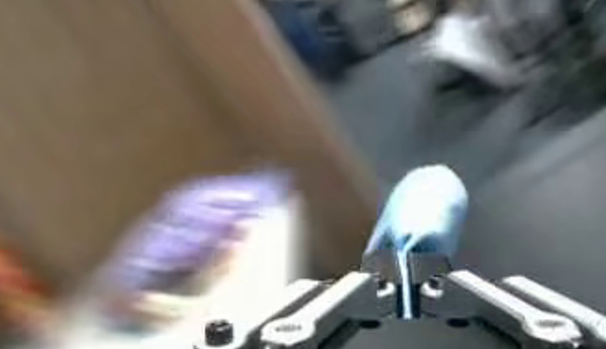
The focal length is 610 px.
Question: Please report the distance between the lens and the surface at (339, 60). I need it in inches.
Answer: Estimated at 264 in.

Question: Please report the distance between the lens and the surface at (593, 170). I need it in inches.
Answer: Estimated at 21 in.

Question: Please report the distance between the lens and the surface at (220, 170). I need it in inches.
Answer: Estimated at 58 in.

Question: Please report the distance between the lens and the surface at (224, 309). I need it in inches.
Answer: Estimated at 31 in.

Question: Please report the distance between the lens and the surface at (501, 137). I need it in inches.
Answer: Estimated at 108 in.

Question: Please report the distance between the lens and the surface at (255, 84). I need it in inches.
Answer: Estimated at 46 in.

